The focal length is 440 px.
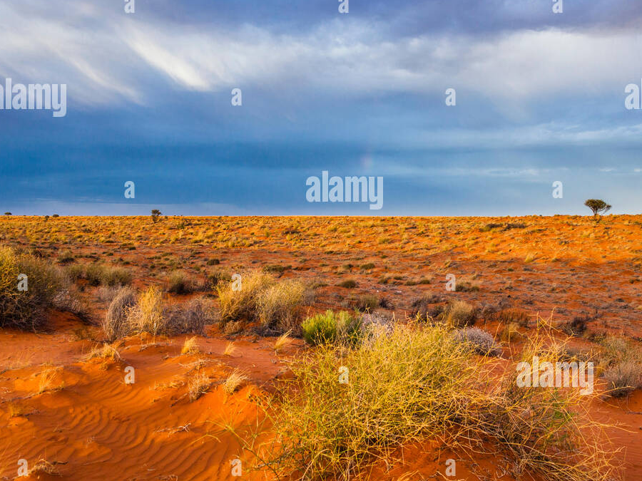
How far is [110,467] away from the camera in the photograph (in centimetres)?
507

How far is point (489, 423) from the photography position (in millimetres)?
4046

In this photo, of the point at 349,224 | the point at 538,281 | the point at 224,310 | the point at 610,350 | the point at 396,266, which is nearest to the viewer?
the point at 610,350

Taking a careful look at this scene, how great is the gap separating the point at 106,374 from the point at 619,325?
14.0m

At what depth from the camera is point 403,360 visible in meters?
4.26

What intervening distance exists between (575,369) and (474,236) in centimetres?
2886

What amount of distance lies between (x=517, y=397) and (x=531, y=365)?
56 cm

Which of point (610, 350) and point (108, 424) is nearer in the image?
point (108, 424)

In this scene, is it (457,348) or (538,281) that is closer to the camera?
(457,348)

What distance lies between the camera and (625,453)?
210 inches

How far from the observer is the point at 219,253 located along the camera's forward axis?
30703 mm

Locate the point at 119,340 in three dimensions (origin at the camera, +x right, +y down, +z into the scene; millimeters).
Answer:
(-4239, 2104, 9681)

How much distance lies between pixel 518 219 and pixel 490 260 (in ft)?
88.4

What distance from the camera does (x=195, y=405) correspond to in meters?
6.42

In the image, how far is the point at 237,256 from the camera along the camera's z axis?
2898cm

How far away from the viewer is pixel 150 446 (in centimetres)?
554

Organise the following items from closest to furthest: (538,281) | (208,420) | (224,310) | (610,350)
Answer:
1. (208,420)
2. (610,350)
3. (224,310)
4. (538,281)

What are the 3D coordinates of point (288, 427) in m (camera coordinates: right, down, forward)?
(-0.32, 1.92, 4.62)

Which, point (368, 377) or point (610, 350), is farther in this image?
point (610, 350)

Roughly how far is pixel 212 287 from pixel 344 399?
1375 centimetres

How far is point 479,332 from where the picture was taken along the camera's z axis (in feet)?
33.3

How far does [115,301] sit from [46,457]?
6.54 m

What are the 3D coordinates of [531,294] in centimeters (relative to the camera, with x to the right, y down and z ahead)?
(862, 221, 1763)
